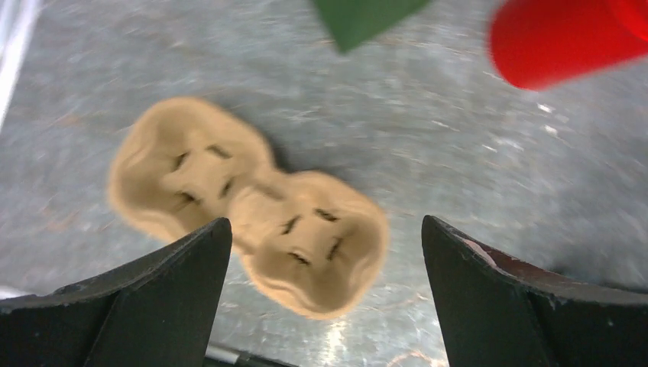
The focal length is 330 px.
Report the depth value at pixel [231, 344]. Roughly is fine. I'd say 34 centimeters.
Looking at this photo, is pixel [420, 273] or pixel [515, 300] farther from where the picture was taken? Pixel [420, 273] sits farther back.
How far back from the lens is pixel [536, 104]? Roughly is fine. Roughly 36 centimeters from the viewpoint.
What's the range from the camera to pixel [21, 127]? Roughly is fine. 30 centimeters, roughly.
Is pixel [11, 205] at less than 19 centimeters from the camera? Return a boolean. False
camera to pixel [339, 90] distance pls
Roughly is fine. Roughly 33 centimeters.
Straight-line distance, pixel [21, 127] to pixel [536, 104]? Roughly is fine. Roughly 51 centimeters in a straight line.
